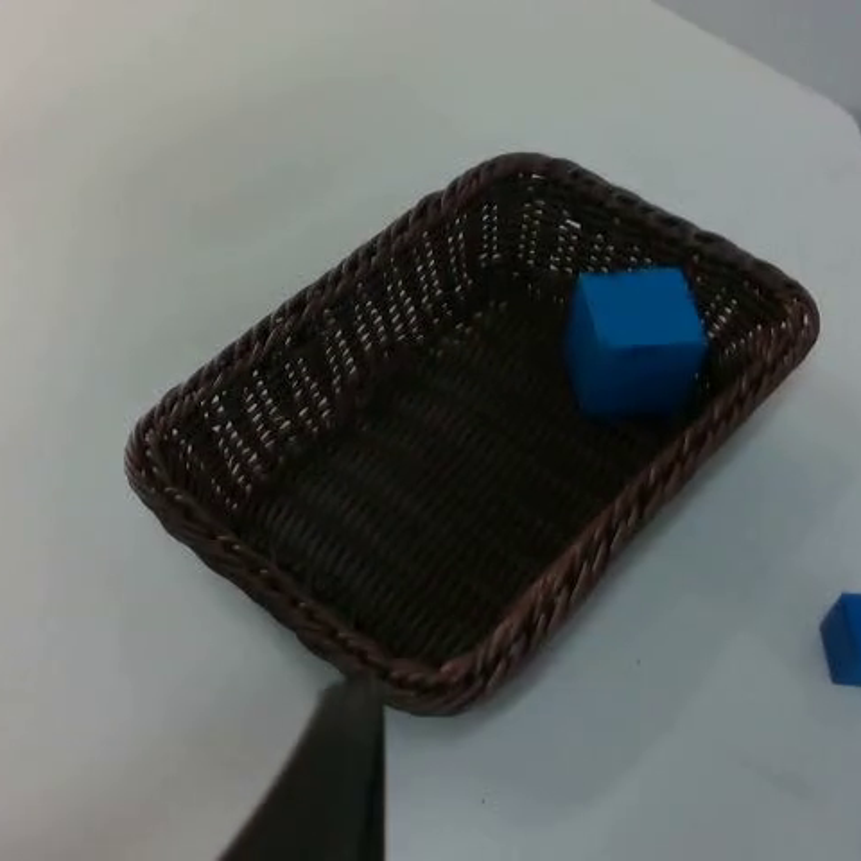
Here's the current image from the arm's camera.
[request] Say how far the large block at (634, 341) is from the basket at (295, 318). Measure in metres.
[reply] 0.155m
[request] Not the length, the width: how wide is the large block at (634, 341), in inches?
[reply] 2.8in
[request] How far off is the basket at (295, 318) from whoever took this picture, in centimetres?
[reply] 50.0cm
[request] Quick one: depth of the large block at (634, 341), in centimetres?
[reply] 49.7cm
